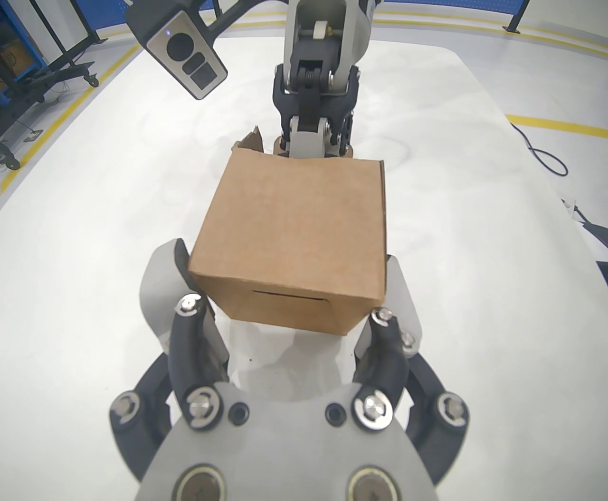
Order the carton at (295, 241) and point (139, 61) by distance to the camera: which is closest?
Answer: the carton at (295, 241)
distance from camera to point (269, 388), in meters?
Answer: roughly 0.138 m
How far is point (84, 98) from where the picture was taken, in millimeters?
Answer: roughly 1627 mm
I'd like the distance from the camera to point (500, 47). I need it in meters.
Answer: roughly 1.689 m
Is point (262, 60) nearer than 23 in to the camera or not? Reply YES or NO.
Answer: YES
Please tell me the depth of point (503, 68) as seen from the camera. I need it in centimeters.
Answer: roughly 151.0 cm
